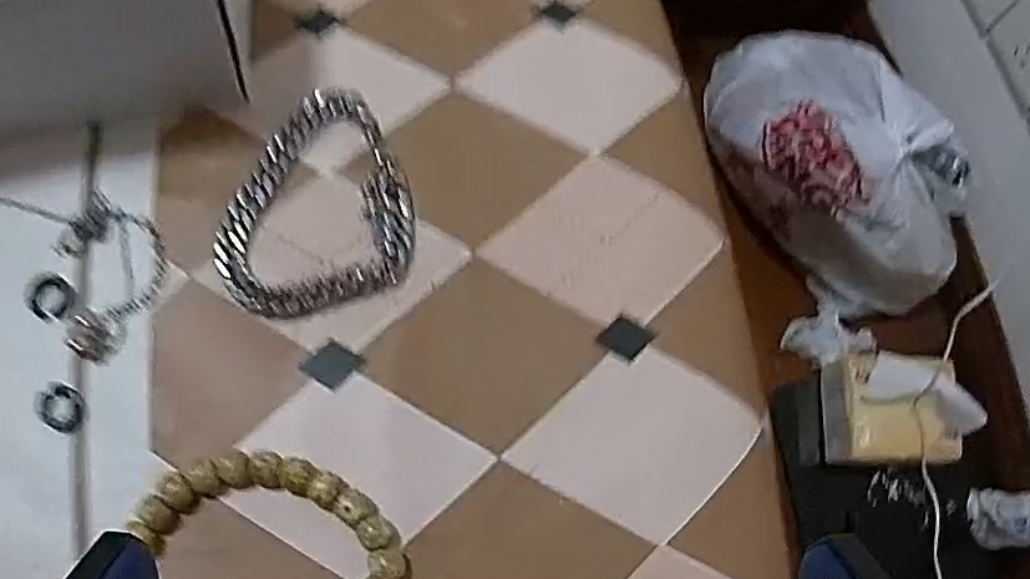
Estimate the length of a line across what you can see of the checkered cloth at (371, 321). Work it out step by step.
True size: about 17.5 cm
Edges: (151, 351), (734, 274)
Apparent size = sqrt((734 - 151)^2 + (351 - 274)^2) = 588 px
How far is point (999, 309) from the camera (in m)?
0.65
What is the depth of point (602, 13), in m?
0.26
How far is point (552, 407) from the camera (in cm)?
21.1
